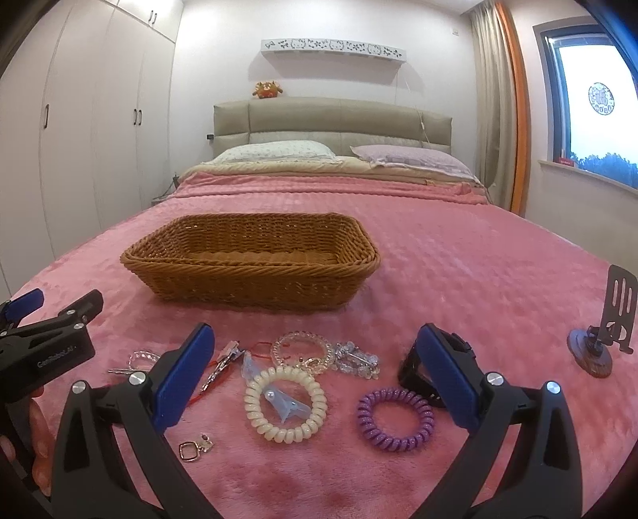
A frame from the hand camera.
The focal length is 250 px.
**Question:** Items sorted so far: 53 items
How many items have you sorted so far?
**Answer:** I have sorted 53 items so far.

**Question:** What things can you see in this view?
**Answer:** I can see a bed with a pink cover, two pillows, a wicker basket, coiled hair ties, other small accessories, white wardrobes, a curtain and a window.

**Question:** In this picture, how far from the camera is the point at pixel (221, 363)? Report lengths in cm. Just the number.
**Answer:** 16.8

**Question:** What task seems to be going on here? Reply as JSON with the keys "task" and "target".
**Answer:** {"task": "tidying small accessories on the bed", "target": "wicker basket"}

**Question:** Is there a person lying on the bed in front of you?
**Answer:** No, nobody is lying there.

